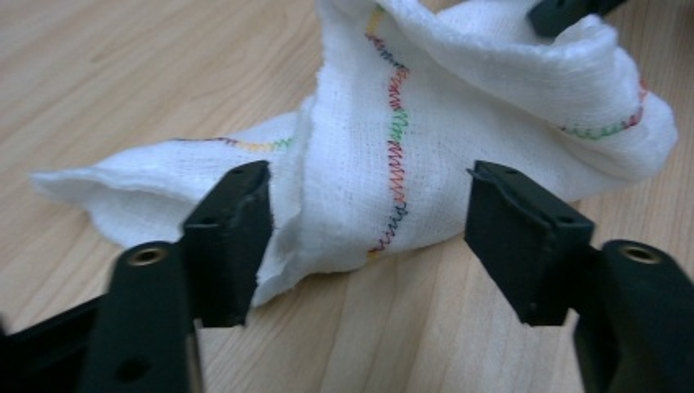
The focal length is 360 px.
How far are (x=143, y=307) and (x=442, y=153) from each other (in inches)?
3.41

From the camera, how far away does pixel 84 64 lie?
0.585 ft

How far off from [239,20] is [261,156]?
0.11 metres

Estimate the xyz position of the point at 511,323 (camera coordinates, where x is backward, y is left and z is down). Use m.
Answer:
(-0.117, -0.055, 0.043)

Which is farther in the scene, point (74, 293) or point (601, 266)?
point (74, 293)

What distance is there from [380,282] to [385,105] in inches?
2.37

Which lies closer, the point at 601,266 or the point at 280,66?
the point at 601,266

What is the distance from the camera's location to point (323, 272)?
0.12 meters

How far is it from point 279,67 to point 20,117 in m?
0.12

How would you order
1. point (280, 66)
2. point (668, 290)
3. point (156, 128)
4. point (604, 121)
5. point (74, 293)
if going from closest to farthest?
point (668, 290), point (604, 121), point (74, 293), point (156, 128), point (280, 66)

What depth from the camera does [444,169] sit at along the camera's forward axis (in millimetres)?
106

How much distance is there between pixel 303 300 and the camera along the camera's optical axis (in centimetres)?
12.0

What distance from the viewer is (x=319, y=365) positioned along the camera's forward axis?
0.11 meters

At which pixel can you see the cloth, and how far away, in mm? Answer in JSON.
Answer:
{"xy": [393, 138], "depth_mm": 113}

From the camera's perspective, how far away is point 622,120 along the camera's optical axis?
10.0 centimetres

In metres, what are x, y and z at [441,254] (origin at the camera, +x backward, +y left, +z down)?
(-0.129, -0.035, 0.021)

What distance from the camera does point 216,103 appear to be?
0.544 ft

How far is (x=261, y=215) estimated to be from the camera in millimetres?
89
